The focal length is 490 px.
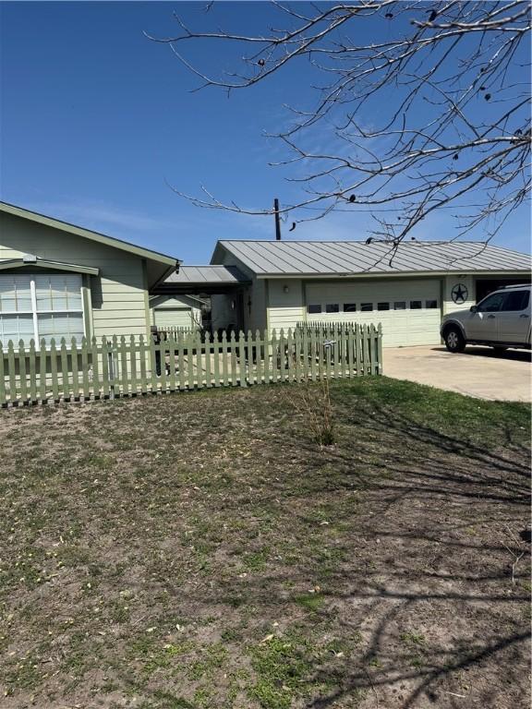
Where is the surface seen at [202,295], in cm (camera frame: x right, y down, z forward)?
(-404, -374, 3150)

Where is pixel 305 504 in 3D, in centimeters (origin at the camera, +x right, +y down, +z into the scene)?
(33, 125, 411)

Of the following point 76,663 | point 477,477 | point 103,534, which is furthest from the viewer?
point 477,477

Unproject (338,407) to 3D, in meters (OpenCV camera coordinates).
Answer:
(1.14, 0.83, 7.76)

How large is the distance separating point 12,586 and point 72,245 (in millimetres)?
8670

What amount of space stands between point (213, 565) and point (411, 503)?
178 cm

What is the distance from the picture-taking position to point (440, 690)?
84.9 inches

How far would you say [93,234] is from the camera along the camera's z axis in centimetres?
1019

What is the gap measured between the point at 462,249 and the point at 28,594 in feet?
80.5

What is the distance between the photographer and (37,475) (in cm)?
494

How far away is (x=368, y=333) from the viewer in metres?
11.1

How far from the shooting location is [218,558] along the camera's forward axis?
329 centimetres

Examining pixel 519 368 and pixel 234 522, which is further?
pixel 519 368

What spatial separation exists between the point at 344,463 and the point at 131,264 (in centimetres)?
755

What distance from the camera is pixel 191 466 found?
511cm

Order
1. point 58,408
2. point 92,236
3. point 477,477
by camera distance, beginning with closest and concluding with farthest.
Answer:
point 477,477 → point 58,408 → point 92,236

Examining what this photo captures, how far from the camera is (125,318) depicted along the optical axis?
10906 millimetres

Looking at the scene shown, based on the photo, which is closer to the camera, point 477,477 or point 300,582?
point 300,582

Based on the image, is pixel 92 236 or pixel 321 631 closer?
pixel 321 631

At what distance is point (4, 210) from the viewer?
9.70 metres

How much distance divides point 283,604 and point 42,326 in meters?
8.94

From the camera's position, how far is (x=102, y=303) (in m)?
10.7

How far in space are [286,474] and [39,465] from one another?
2.65 m
